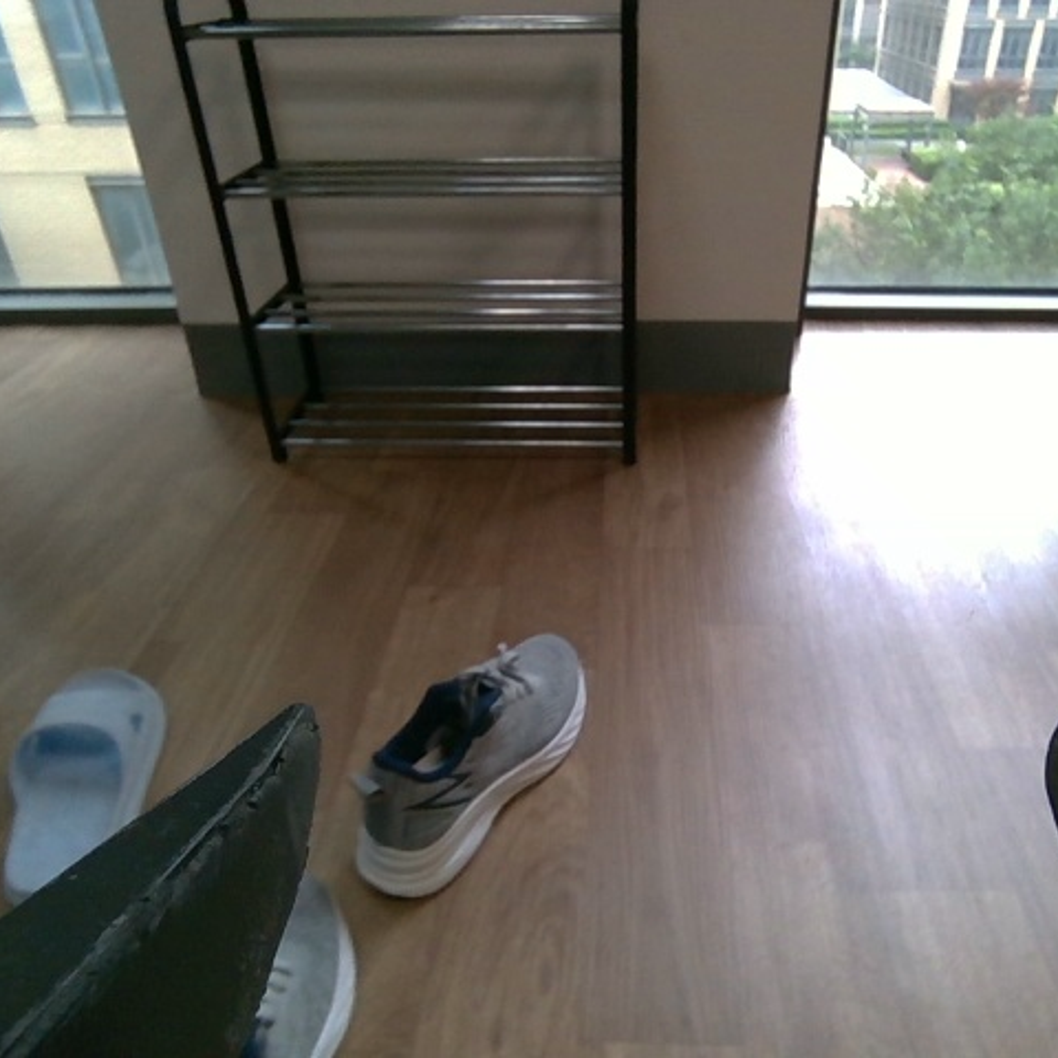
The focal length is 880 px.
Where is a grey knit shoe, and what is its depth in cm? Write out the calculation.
Pixel: (492, 728)
Edge pixels: (360, 871), (569, 644)
Size in pixels = sqrt((569 - 360)^2 + (871 - 644)^2) = 309 px
Real size ≈ 24.3 cm
Distance = focal length * real size / size in pixels = 880 * 24.3 / 309 = 69.2 cm
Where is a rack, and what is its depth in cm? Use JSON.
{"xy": [336, 424], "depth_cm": 123.7}
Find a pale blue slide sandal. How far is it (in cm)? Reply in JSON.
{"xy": [87, 759], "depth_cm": 70.3}
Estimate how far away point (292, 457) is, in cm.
119.7
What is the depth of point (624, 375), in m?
1.167
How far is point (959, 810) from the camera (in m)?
0.696
